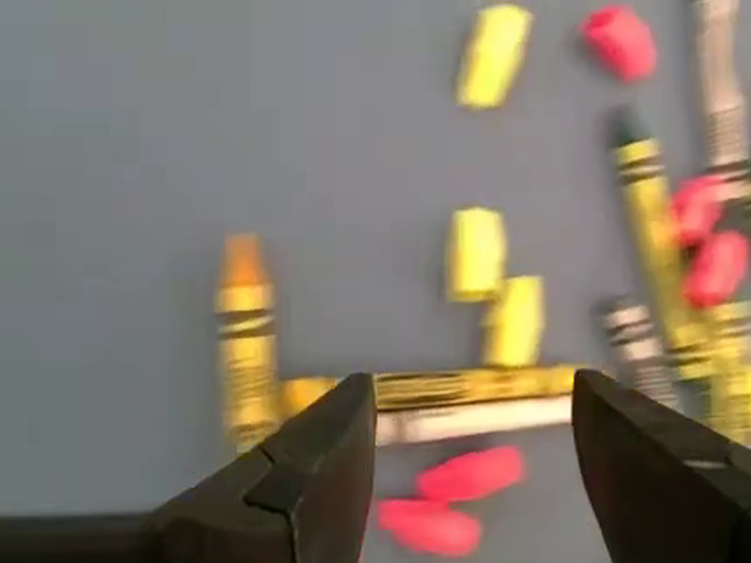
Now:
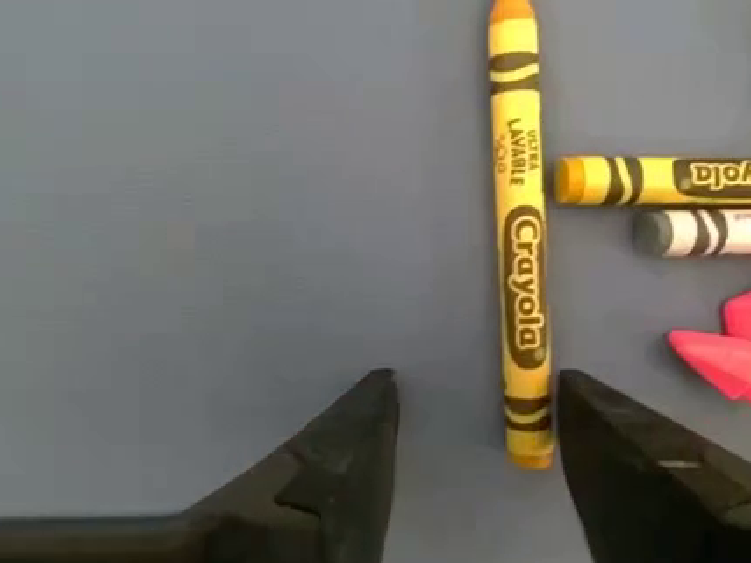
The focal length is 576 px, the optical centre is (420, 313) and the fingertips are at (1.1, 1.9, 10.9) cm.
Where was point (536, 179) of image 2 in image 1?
[259, 401]
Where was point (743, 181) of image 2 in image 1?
[422, 392]
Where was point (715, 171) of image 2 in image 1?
[406, 384]
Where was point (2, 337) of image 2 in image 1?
out of view
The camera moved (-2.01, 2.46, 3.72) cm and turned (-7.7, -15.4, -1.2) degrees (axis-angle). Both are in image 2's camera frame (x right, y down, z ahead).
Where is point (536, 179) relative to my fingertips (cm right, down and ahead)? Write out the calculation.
Same point in image 1: (259, 401)
Lens distortion: small
Without the rotation = (259, 401) rotated by (7.7, 15.4, 1.2) degrees = (418, 319)
Disparity in y = 319 − 179 = 140 px
Pixels from centre = 319 − 313 = 6 px
Depth = (focal length × move down − pixels from centre × move ahead) ÷ disparity = (576 × 2.46 − 6 × 3.72) ÷ 140 = (1416.96 − 22.32) ÷ 140 = 1394.64 ÷ 140 = 10.0 cm
Right of the camera = (x − centre x) × depth ÷ focal length = (536 − 420) × 10.0 ÷ 576 = 2.0 cm
Down from the camera = (y − centre y) × depth ÷ focal length = (179 − 313) × 10.0 ÷ 576 = -2.3 cm
Offset = (right, down, depth) − fingertips = (2.0, -2.3, 10.0) − (1.1, 1.9, 10.9) = (0.9, -4.2, -0.9) cm
Would closing now pinch that exact spot? no
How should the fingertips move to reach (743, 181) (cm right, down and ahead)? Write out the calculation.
Same point in image 1: (422, 392)
Lens distortion: small
Without the rotation = (422, 392) rotated by (7.7, 15.4, 1.2) degrees = (579, 317)
Disparity in x = 579 − 743 = -164 px
Pixels from centre = 579 − 420 = 159 px
Depth = (focal length × move right − pixels from centre × move ahead) ÷ disparity = (576 × (-2.01) − 159 × 3.72) ÷ (-164) = (-1157.76 − 591.48) ÷ (-164) = -1749.24 ÷ (-164) = 10.7 cm
Right of the camera = (x − centre x) × depth ÷ focal length = (743 − 420) × 10.7 ÷ 576 = 6.0 cm
Down from the camera = (y − centre y) × depth ÷ focal length = (181 − 313) × 10.7 ÷ 576 = -2.5 cm
Offset = (right, down, depth) − fingertips = (6.0, -2.5, 10.7) − (1.1, 1.9, 10.9) = (4.9, -4.4, -0.2) cm
Would closing now pinch that exact spot? no
